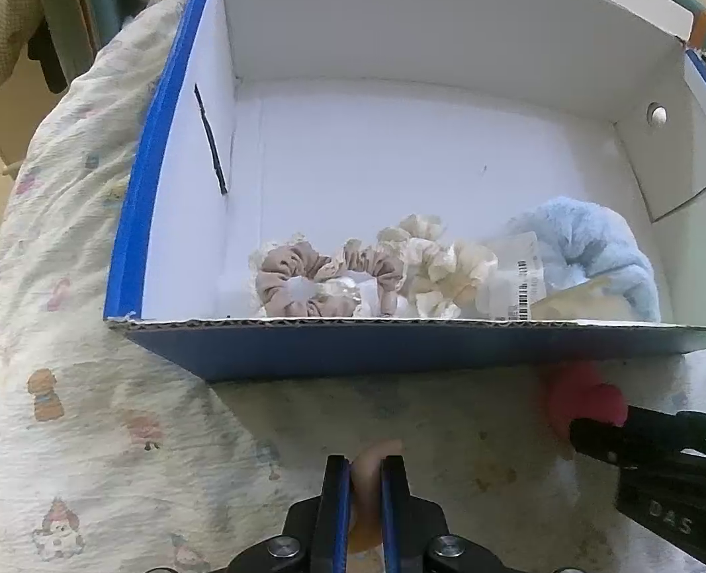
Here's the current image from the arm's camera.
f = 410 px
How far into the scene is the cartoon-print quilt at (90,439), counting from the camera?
Around 0.161 m
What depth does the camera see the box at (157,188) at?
Around 0.111 m
